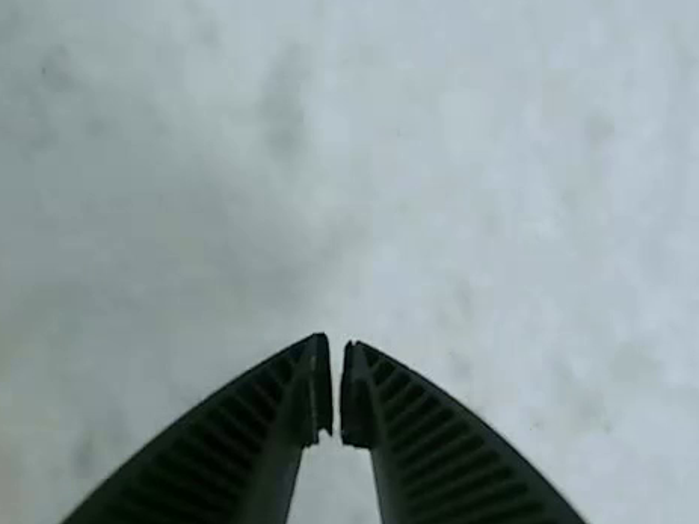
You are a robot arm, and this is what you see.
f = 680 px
Operator: I want the one farther from the camera, the surface at (355,511) or the surface at (491,36).
(A) the surface at (355,511)
(B) the surface at (491,36)
Robot: (A) the surface at (355,511)
Operator: Need the farther of the surface at (375,420) and the surface at (311,201) from the camera.
(A) the surface at (311,201)
(B) the surface at (375,420)
Robot: (A) the surface at (311,201)
Operator: i need the depth for the surface at (106,422)
(A) 8.2 cm
(B) 15.5 cm
Robot: (B) 15.5 cm
Operator: Is the camera more than 10 cm away from the surface at (216,272)?
(A) No
(B) Yes
Robot: (B) Yes
Operator: Depth estimate for the surface at (689,194), please.
(A) 6.3 cm
(B) 3.0 cm
(C) 27.7 cm
(D) 13.3 cm
Robot: (D) 13.3 cm
